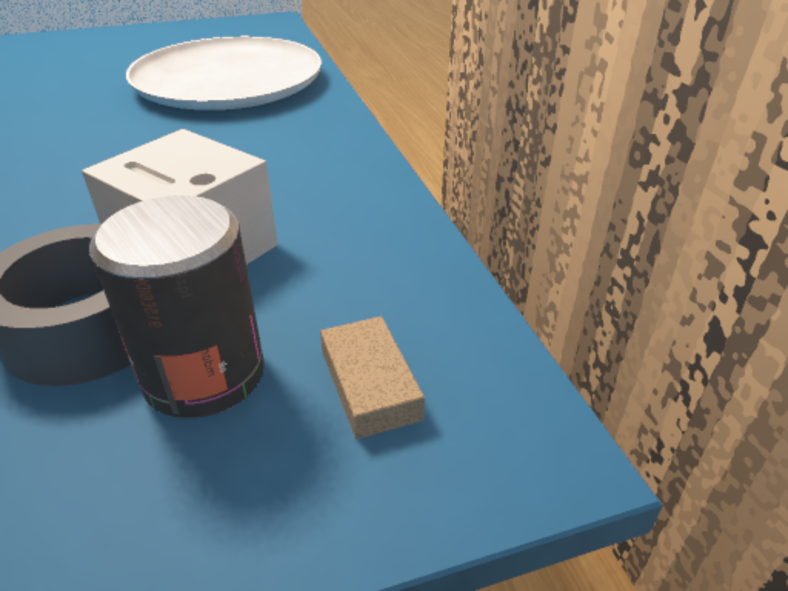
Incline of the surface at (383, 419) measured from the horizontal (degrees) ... 90 deg
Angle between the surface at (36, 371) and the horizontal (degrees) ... 90 deg
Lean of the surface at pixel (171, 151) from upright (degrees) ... 90 deg
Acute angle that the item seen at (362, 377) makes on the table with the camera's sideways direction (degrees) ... 70 deg
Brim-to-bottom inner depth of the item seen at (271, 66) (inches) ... 0.9 in
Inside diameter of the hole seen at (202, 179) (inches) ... 0.7 in
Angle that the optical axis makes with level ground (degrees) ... 39 deg
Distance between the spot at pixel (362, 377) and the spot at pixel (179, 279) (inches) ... 4.6 in
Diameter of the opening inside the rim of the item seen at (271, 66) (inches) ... 9.1 in
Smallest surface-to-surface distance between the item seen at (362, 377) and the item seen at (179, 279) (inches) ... 1.5 in
